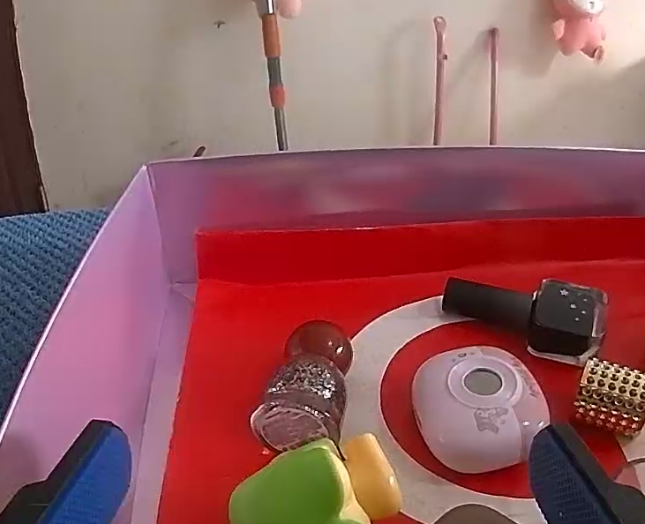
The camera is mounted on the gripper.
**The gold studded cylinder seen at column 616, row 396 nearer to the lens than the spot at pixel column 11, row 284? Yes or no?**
Yes.

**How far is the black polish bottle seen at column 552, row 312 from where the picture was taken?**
Approximately 220 mm.

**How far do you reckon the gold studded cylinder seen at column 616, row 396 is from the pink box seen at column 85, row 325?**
Approximately 186 mm.

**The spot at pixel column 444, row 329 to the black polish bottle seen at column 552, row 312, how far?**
Approximately 50 mm.

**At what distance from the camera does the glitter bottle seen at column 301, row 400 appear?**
Approximately 174 mm.

